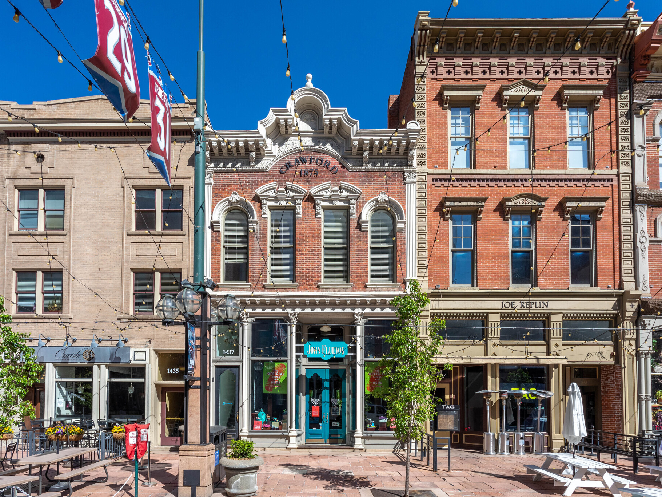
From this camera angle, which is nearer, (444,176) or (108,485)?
(108,485)

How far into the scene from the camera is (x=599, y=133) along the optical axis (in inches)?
735

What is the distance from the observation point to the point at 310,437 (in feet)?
57.4

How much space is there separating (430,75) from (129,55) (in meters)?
13.5

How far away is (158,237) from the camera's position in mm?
18225

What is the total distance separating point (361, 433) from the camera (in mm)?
17063

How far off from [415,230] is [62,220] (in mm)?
11870

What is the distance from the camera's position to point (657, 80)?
1865 cm

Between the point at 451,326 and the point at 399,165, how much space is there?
219 inches

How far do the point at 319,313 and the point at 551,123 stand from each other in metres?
9.99

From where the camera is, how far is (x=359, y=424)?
17140 mm

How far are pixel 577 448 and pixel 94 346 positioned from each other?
1570cm

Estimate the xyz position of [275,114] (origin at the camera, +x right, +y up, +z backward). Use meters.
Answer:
(-1.84, 4.42, -18.11)

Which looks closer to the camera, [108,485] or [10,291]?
[108,485]

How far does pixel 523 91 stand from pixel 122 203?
45.6 feet

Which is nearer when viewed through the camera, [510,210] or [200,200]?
[200,200]

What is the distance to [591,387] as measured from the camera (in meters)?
18.7

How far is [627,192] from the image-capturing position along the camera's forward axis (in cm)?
1837

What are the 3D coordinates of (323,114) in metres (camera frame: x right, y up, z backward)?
(-0.24, 4.40, -18.06)

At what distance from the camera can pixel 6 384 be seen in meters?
13.2

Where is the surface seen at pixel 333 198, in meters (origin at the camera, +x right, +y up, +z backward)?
(0.09, 1.64, -18.20)
